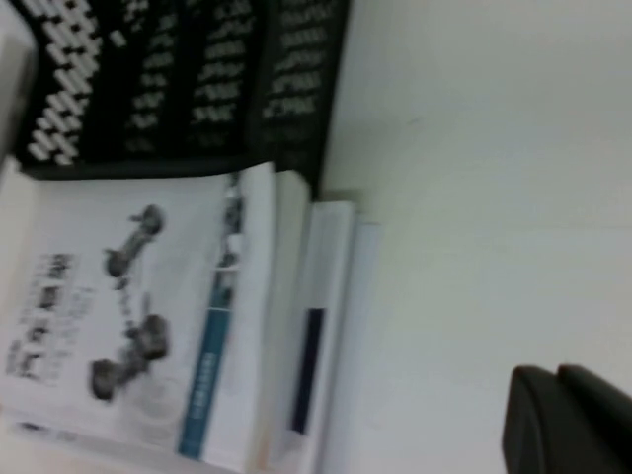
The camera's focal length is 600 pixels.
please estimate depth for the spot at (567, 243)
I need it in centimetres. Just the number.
37.4

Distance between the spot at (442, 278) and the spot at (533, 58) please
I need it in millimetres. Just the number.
175

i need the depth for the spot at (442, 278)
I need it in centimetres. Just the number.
40.1

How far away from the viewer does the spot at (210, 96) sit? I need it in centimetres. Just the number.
48.8

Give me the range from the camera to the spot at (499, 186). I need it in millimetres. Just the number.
408

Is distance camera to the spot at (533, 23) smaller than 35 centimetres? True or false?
false

